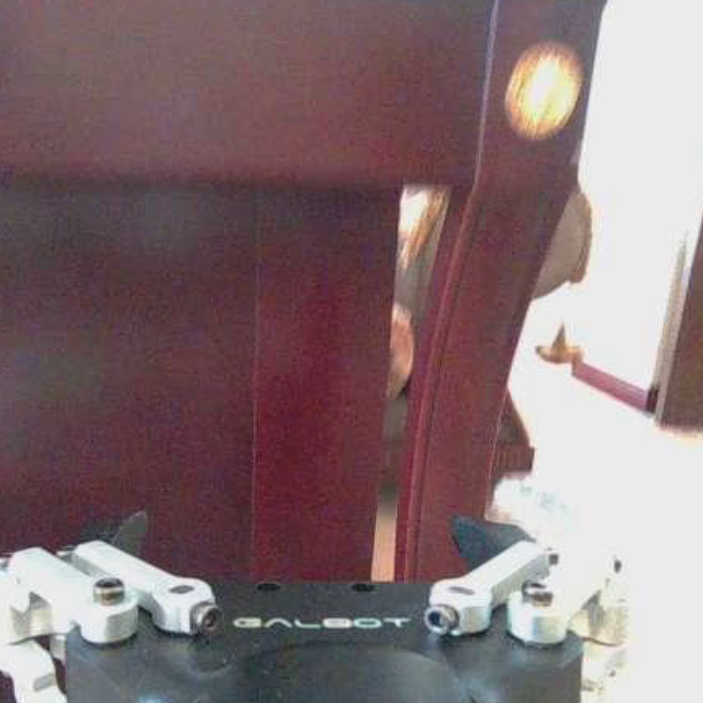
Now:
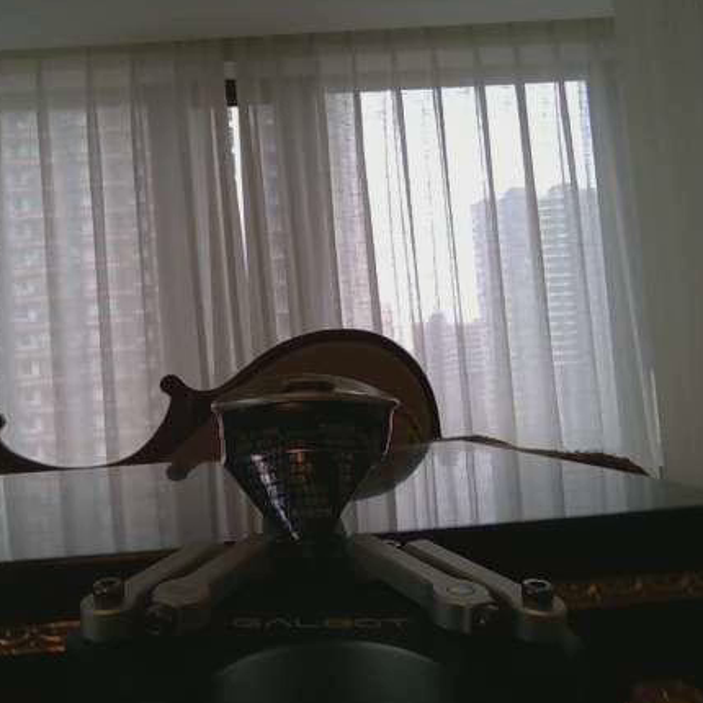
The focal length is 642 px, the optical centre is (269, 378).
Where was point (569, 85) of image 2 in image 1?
out of view
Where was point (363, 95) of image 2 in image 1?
out of view
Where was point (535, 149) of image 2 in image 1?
out of view
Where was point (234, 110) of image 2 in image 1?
out of view
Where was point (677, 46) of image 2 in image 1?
out of view
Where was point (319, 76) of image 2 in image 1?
out of view
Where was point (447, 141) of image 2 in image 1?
out of view
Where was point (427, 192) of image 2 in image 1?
out of view
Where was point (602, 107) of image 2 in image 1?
out of view
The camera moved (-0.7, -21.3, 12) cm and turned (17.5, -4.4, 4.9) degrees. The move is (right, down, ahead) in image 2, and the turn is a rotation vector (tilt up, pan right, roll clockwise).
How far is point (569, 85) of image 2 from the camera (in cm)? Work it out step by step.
Same point in image 1: out of view, so can't triangulate
Depth ~ 266.1 cm
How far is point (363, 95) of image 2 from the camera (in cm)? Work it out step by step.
Same point in image 1: out of view, so can't triangulate
Depth ~ 263.4 cm
